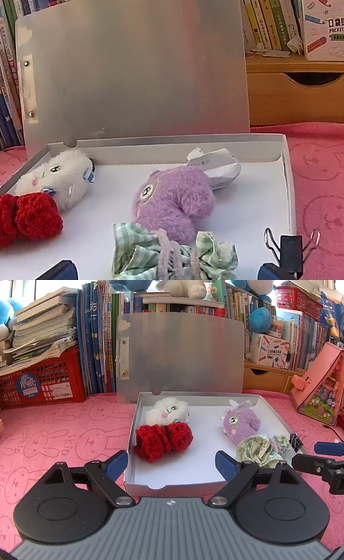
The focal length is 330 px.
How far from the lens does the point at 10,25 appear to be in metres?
0.45

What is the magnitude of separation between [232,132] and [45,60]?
0.27m

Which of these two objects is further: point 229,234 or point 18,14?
point 18,14

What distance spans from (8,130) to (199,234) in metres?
0.41

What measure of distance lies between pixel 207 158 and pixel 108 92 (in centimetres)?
17.9

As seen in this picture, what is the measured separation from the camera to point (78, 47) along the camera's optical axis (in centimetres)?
42.6

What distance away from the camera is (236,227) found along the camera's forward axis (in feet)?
0.89

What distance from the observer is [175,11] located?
1.254ft

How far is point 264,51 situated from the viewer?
0.44 metres

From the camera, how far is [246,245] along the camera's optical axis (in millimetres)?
251

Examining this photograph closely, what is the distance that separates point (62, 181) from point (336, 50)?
34.7 cm

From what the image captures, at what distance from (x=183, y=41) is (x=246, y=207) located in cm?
20.9

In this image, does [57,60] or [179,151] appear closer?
[179,151]

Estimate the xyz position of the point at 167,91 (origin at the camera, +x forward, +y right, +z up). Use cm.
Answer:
(40.9, -0.5, 5.9)

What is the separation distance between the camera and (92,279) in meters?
0.24

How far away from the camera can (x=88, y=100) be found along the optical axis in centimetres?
43.6

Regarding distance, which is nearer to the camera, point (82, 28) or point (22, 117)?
point (82, 28)

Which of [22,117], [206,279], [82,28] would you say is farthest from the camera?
[22,117]

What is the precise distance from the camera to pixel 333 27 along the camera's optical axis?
1.173ft

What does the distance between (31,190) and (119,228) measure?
15.3 cm

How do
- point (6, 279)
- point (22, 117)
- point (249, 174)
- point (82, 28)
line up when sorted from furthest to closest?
point (22, 117)
point (82, 28)
point (249, 174)
point (6, 279)

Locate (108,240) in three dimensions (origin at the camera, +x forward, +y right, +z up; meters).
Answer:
(0.284, -0.056, -0.087)

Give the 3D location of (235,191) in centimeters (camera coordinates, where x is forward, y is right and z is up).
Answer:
(31.6, 6.0, -4.9)
